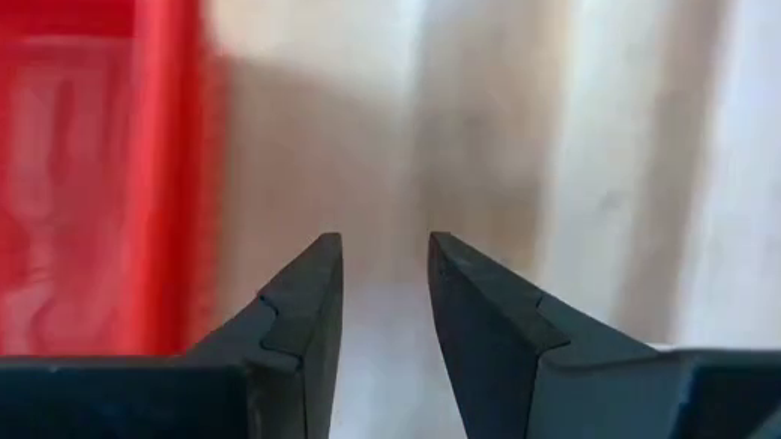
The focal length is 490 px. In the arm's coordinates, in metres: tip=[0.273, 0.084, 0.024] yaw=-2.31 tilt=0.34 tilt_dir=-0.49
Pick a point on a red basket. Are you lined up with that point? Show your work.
Red basket: pixel (39, 80)
Where the gripper would land: (390, 233)
Gap right in the image ≈ -0.113 m
Gap up in the image ≈ 0.048 m
Image right, in the arm's axes = (cos(yaw), sin(yaw)) = (cos(-2.31), sin(-2.31)) = (-0.674, -0.739)
Image up, in the arm's axes = (-sin(yaw), cos(yaw)) = (0.739, -0.674)
Move = gap right * image right + gap up * image up = -0.113 * (-0.674, -0.739) + 0.048 * (0.739, -0.674) = (0.112, 0.051) m
New position = tip + move = (0.273, 0.084) + (0.112, 0.051) = (0.385, 0.135) m
Distance to move = sqrt(0.112^2 + 0.051^2) = 0.123 m
Lined up (within 0.02 m)? 0.123 >= 0.02, so no
